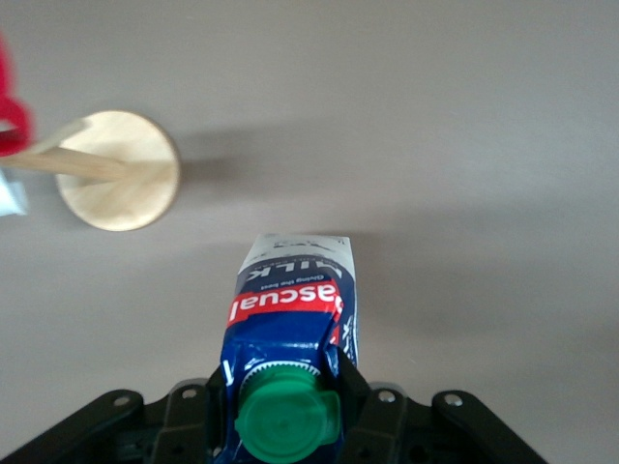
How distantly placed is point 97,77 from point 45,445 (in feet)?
1.318

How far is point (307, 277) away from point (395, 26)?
13.40 inches

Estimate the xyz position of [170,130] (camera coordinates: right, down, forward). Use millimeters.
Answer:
(-150, -112, 395)

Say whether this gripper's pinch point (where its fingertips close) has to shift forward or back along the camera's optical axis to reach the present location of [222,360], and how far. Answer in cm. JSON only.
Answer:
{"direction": "back", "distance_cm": 3.3}

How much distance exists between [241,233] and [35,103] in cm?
25.6

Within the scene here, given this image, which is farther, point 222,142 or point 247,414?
point 222,142

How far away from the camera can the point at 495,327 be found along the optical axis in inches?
16.26

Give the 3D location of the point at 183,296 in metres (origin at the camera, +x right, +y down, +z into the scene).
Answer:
(-0.141, 0.066, 0.409)

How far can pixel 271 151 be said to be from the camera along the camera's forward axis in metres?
0.398

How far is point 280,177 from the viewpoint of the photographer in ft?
1.311

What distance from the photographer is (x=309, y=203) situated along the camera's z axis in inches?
15.82

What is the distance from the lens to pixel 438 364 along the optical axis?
1.365 ft

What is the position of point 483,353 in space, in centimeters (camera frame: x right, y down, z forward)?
(19.0, 13.1, 41.5)

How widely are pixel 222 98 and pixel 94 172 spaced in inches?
5.77

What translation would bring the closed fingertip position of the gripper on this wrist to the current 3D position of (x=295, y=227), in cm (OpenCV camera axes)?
(-0.8, -7.1, 24.0)

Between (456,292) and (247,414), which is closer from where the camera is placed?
(247,414)

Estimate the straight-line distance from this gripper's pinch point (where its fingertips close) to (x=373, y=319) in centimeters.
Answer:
26.1

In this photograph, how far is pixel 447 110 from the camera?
15.55 inches

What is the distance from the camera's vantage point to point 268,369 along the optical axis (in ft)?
0.417

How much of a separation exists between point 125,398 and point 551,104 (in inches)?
18.14

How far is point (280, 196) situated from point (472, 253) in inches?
8.53

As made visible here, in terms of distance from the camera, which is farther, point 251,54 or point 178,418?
point 251,54

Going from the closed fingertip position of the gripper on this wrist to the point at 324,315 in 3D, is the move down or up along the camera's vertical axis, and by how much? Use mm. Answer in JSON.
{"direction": "up", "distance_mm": 33}

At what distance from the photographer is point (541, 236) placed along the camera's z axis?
40.6 centimetres

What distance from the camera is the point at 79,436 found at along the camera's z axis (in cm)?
9.7
